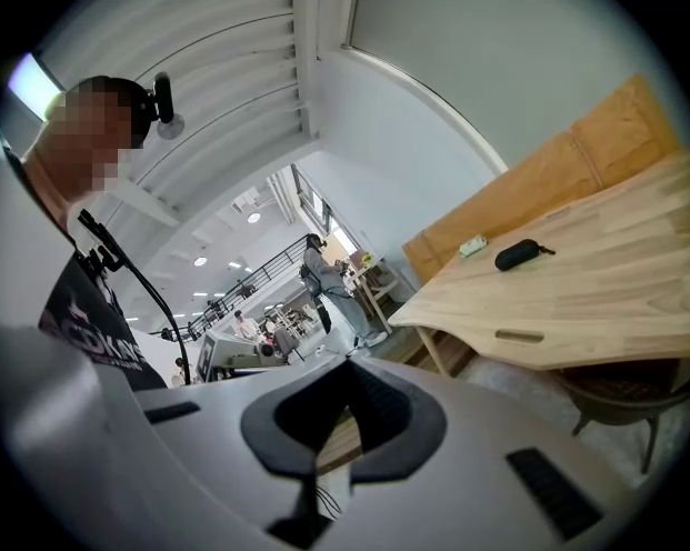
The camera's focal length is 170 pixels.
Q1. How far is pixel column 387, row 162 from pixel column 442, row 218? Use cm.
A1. 64.7 cm

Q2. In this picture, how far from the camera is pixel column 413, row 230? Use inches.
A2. 56.7 in

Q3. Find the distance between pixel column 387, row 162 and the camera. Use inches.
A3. 47.3 in

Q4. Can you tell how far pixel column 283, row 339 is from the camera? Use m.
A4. 2.309 m

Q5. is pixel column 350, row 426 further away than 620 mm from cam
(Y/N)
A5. Y

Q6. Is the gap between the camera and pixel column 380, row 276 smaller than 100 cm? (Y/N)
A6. N

